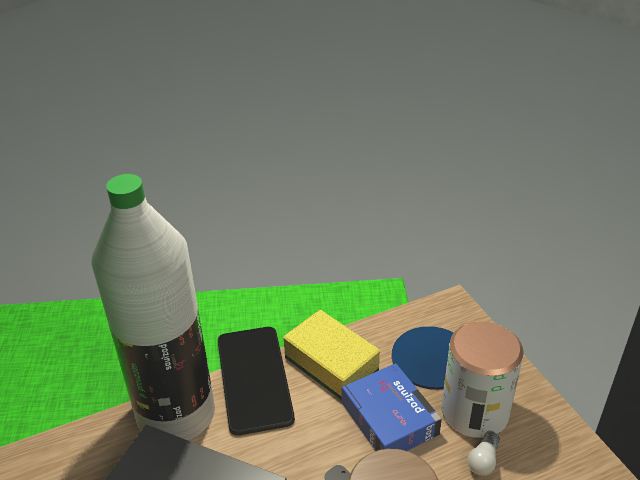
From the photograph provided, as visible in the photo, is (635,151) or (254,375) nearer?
(254,375)

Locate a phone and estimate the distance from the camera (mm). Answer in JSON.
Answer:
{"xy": [254, 381], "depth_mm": 856}

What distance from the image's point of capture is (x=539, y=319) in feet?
6.726

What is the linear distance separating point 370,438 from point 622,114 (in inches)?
98.22

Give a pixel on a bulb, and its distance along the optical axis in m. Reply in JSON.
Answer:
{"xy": [484, 454], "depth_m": 0.751}

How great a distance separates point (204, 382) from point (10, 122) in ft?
8.232

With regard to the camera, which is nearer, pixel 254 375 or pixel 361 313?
pixel 254 375

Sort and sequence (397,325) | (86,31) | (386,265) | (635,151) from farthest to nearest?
(86,31) → (635,151) → (386,265) → (397,325)

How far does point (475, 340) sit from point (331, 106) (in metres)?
2.329

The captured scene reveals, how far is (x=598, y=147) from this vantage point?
2721mm

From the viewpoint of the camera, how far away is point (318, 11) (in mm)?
3754

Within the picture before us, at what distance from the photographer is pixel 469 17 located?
365.9cm

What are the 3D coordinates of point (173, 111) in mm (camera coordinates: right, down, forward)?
(-590, -517, 2991)

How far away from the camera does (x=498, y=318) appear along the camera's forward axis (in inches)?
80.95

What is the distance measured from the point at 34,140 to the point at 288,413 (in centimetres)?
234.9

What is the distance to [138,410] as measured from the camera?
0.780 m

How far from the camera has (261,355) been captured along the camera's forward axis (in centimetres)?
88.7

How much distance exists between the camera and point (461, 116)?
2.915m

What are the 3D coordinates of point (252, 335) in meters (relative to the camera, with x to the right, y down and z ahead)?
(-0.083, 0.117, 0.912)
